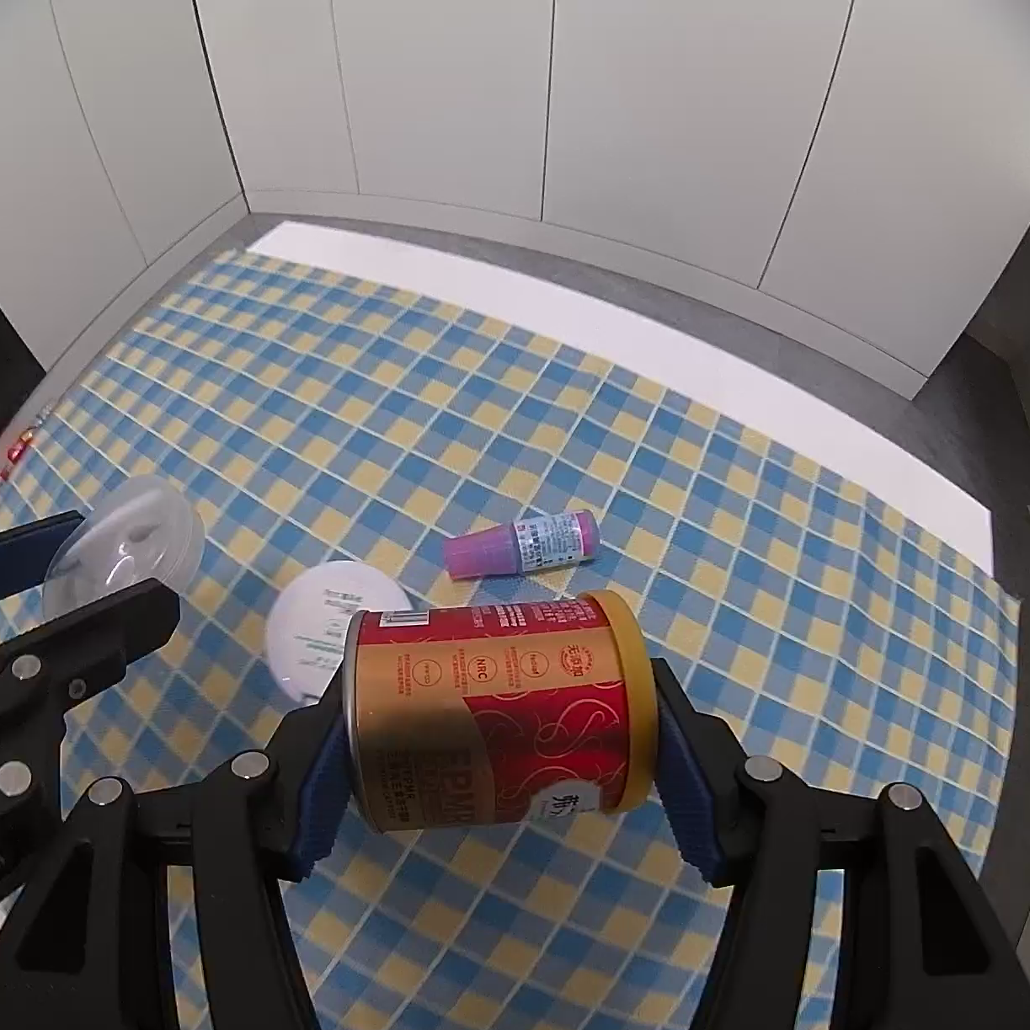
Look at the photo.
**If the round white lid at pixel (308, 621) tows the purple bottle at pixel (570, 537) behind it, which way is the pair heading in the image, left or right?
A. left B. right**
A

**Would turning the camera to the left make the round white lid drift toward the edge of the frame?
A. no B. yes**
A

